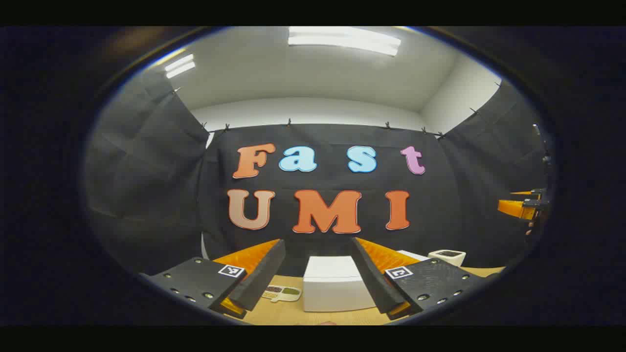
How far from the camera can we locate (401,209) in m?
0.707

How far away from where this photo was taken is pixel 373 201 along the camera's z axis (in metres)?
0.758

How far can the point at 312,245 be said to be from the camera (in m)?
0.722

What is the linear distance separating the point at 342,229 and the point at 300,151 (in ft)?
1.703

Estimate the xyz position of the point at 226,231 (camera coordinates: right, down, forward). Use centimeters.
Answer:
(-51.3, 35.1, 77.2)

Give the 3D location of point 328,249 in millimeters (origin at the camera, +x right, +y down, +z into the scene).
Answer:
(76, 402, 711)

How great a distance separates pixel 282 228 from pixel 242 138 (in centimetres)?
65.7

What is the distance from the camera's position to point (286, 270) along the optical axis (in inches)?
27.36

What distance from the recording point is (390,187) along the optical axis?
0.769 meters

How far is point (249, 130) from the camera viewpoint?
892mm

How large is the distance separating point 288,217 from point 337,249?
0.311 metres

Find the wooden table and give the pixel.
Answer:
(274, 312)

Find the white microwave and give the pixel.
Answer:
[332, 288]

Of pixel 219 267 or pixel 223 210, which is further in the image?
pixel 223 210

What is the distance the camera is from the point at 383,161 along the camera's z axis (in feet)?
2.710

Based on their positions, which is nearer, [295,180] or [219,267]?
[219,267]

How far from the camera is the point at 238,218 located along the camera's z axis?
770mm

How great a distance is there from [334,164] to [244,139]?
57.8cm
